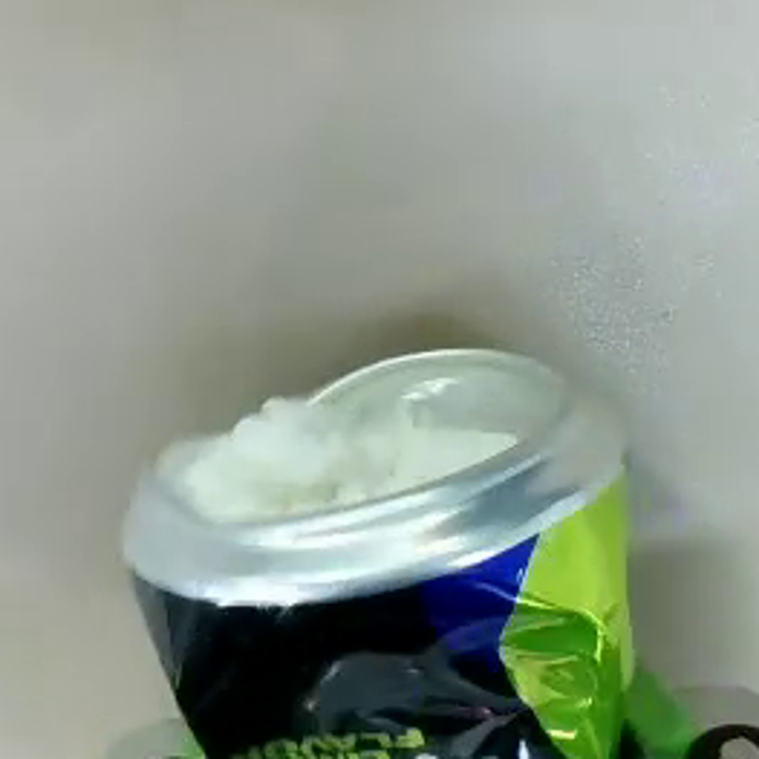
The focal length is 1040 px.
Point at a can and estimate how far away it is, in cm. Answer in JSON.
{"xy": [402, 668], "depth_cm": 10.4}
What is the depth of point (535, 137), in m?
0.141
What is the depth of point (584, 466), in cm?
10.8
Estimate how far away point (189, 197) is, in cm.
14.4
